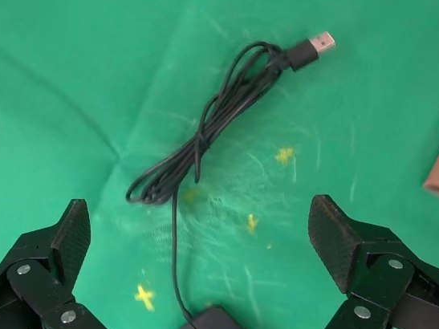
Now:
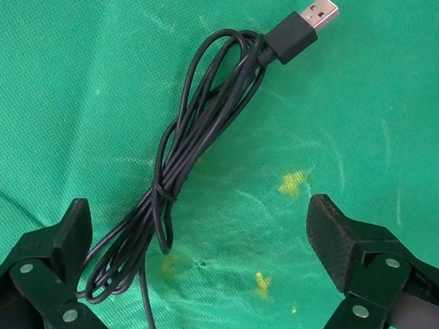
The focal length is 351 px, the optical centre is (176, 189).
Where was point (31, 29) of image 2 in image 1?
[135, 16]
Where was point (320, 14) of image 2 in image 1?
[322, 43]
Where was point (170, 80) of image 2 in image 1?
[217, 68]
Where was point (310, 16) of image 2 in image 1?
[316, 43]
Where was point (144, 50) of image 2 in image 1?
[205, 44]
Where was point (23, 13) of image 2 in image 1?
[132, 5]
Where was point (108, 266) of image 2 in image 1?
[153, 187]
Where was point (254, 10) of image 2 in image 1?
[280, 31]
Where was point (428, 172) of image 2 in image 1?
[378, 166]
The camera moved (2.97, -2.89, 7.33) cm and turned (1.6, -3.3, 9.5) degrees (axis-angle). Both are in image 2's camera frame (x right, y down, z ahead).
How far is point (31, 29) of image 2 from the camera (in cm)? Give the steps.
In image 1: (135, 16)
Lens distortion: small
Corrected for the turn = (135, 16) rotated by (-1.6, 3.3, -9.5) degrees = (129, 36)
Parallax in x = 129 − 31 = 98 px
Pixels from centre = 129 − 176 = -47 px
Depth = (focal length × move right − pixels from centre × move ahead) / parallax = (351 × 2.97 − (-47) × 7.33) / 98 = (1042.47 − (-344.51)) / 98 = 1386.98 / 98 = 14.2 cm
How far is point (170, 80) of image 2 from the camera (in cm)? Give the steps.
In image 1: (217, 68)
Lens distortion: small
Corrected for the turn = (217, 68) rotated by (-1.6, 3.3, -9.5) degrees = (217, 71)
Parallax in x = 217 − 170 = 47 px
Pixels from centre = 217 − 176 = 41 px
Depth = (focal length × move right − pixels from centre × move ahead) / parallax = (351 × 2.97 − 41 × 7.33) / 47 = (1042.47 − 300.53) / 47 = 741.94 / 47 = 15.8 cm
